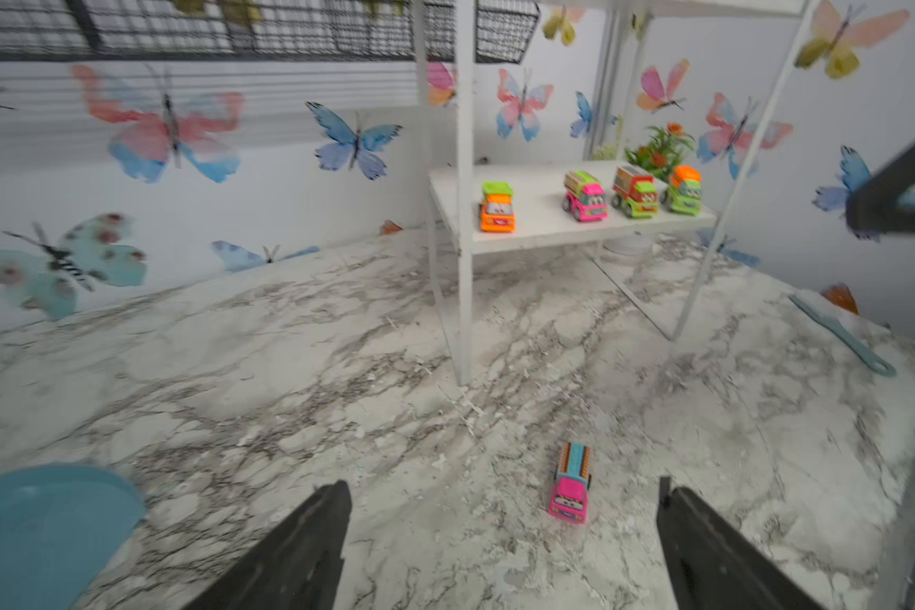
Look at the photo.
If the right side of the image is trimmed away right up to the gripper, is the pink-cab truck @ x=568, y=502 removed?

yes

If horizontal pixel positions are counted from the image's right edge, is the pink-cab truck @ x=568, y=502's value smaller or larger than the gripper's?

smaller

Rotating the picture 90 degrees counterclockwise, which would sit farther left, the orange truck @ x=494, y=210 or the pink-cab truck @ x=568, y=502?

the orange truck

